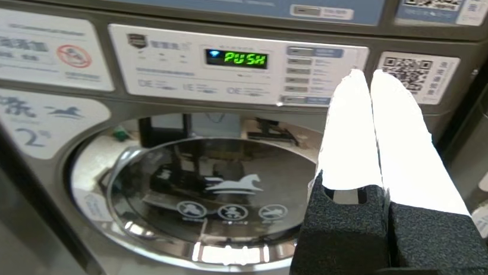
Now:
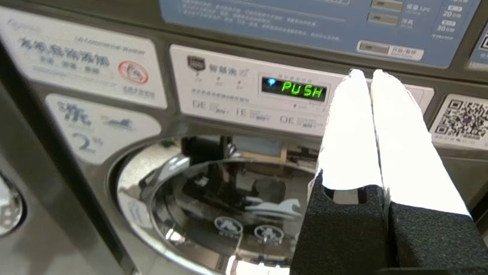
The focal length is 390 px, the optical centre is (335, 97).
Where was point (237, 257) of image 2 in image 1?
[203, 243]
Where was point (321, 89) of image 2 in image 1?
[263, 56]
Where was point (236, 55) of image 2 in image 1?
[176, 29]
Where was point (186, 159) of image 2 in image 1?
[141, 147]
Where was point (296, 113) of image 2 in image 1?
[243, 83]
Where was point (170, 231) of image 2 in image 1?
[130, 222]
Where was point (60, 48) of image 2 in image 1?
out of view
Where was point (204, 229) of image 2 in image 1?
[167, 218]
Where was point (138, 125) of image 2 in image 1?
[86, 112]
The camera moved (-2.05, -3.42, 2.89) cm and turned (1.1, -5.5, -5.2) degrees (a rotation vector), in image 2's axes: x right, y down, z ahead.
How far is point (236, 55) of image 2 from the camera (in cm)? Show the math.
Same point in image 1: (176, 29)
Lens distortion: small
With the camera's turn undone = (176, 29) rotated by (-1.1, 5.5, 5.2) degrees = (225, 27)
Parallax in y = 27 − 55 = -28 px
Pixels from centre = 27 − 97 = -70 px
Depth = (focal length × move down − pixels from centre × move ahead) / parallax = (390 × (-3.42) − (-70) × 2.89) / (-28) = (-1333.8 − (-202.3)) / (-28) = -1131.5 / (-28) = 40.4 cm
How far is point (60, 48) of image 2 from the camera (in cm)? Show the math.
Same point in image 1: out of view, so can't triangulate
Depth ≈ 42.4 cm
